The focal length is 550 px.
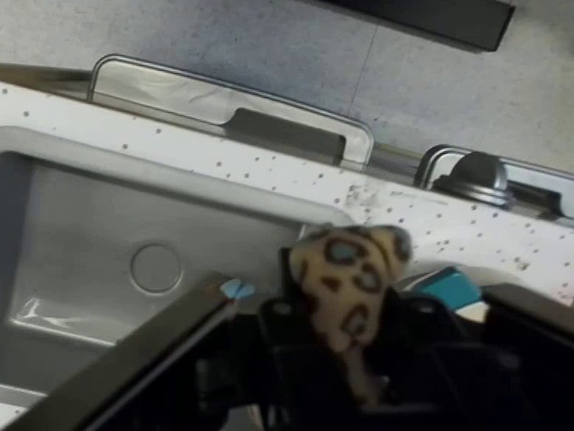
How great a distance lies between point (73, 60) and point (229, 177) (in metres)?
0.683

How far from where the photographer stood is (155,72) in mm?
468

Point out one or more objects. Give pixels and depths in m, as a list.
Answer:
- brown toy [344,275]: 0.140 m
- sink [85,206]: 0.397 m

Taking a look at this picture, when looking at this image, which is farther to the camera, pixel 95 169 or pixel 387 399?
pixel 95 169

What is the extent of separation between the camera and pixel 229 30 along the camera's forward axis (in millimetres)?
907

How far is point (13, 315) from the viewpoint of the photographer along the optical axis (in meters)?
0.408

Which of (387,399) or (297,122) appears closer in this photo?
(387,399)

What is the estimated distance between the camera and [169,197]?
1.308 feet

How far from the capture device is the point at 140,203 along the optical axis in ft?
1.312

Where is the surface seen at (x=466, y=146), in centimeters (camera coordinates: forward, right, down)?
(98.4, 30.9, -12.0)

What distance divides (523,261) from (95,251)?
0.990 ft

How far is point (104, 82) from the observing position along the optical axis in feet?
1.500

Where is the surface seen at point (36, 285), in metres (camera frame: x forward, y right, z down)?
(0.409, -0.195, 0.055)

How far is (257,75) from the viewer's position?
3.047ft

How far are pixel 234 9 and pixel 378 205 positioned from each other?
649 mm

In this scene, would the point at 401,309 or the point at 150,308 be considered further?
the point at 150,308

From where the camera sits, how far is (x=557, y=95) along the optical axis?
968 millimetres

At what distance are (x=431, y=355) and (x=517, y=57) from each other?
3.139 feet
